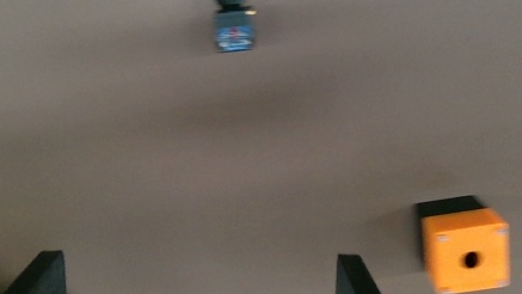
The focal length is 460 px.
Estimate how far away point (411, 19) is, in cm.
47.8
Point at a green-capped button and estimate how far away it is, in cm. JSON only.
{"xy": [231, 11], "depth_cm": 45.3}
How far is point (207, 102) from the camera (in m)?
0.506
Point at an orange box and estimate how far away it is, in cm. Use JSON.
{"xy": [464, 245], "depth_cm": 48.0}
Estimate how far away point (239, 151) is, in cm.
52.1
